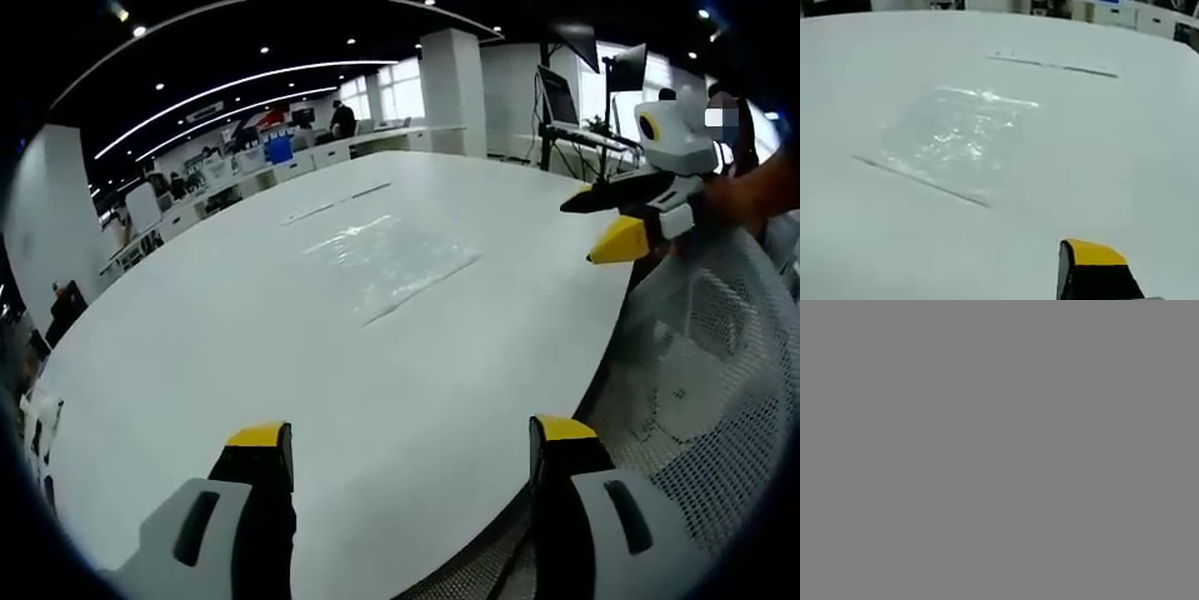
> how far is it the bag at (956,137) to the bench at (1129,205)
Answer in cm.
21.3 cm
> Estimate how far from the lens the bench at (1129,205) is. Answer in cm.
25.5 cm
> For the log: distance between point (1103,266) and point (949,38), in cm?
73.9 cm
> As seen in the photo, which lies farther from the camera: point (884,217) or point (906,133)?
point (906,133)
